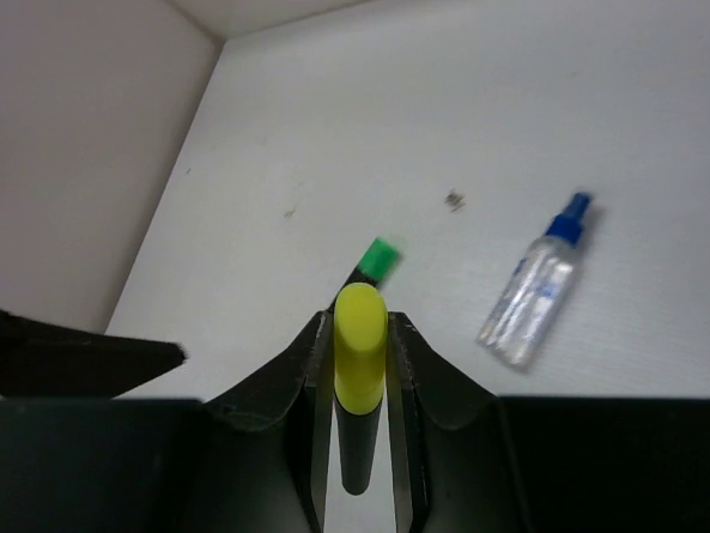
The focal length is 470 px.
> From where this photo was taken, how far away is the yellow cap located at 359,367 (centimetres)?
13.2 cm
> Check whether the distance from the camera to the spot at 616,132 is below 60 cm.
yes
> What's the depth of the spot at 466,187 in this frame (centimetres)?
40.4 cm
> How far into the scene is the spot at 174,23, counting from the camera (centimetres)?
70.8 cm
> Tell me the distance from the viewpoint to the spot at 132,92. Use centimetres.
67.4 cm
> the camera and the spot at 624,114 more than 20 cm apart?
yes
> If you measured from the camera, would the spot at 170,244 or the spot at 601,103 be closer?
the spot at 601,103
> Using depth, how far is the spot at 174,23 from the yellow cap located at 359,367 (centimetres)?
75.3 cm
